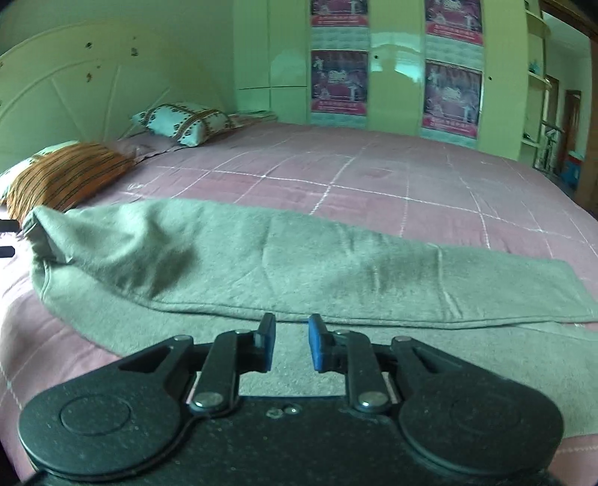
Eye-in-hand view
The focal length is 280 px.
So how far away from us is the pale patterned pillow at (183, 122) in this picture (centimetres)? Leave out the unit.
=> 89.4
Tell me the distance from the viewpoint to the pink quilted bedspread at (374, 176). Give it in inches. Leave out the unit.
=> 24.5
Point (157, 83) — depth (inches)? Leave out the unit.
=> 43.3
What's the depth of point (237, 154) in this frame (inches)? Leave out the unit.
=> 30.4
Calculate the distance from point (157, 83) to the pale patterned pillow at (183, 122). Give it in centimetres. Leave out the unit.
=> 52.7
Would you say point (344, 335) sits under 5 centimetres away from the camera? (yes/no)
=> No
